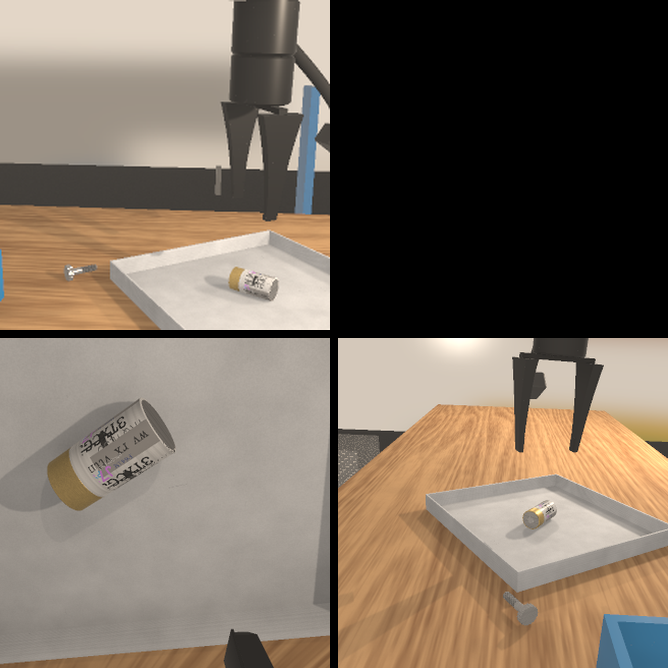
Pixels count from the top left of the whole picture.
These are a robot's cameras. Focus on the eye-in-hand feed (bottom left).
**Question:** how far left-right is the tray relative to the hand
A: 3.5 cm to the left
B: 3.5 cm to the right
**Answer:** B

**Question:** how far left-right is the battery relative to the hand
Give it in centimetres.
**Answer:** 0.5 cm to the right

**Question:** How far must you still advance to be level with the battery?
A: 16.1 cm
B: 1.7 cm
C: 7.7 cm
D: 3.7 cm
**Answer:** C

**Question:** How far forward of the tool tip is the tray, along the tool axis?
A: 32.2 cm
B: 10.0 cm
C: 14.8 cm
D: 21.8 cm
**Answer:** B

